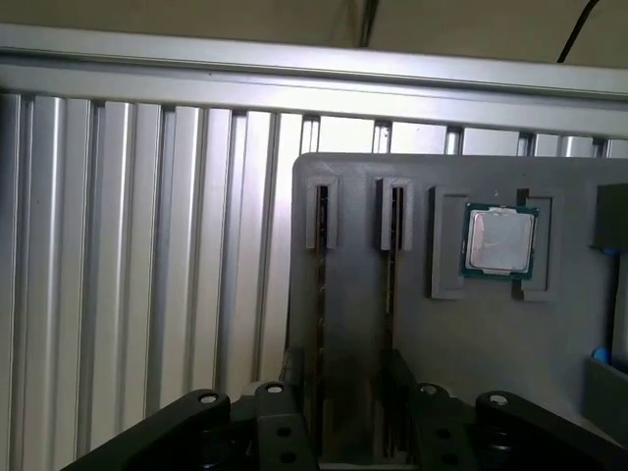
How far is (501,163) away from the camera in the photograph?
203mm

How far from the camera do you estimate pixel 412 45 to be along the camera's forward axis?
0.727 ft

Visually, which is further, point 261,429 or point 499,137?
point 499,137

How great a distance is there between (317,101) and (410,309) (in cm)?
12.4

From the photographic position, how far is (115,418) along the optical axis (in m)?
0.22

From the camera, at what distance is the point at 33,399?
224 millimetres

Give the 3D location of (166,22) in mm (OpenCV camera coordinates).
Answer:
(-84, -123, 218)

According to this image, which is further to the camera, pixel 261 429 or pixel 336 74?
pixel 336 74

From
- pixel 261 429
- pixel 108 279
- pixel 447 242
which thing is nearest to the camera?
pixel 261 429

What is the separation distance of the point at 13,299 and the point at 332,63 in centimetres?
22.4

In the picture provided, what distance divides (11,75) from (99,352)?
163 millimetres

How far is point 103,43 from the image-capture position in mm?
211

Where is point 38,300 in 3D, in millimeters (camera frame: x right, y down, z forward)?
(-158, 35, 220)

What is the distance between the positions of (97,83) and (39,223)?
0.09m

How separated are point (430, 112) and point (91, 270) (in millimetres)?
209

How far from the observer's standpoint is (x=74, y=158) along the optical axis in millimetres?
215

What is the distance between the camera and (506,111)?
208mm

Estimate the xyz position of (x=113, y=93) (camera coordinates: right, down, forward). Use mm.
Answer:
(-112, -81, 213)

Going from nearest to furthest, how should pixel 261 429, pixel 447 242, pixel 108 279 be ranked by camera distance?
pixel 261 429 < pixel 447 242 < pixel 108 279

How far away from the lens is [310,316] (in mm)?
212

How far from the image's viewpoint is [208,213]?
216 millimetres

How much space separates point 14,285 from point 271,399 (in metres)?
0.20

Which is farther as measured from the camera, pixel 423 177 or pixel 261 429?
pixel 423 177
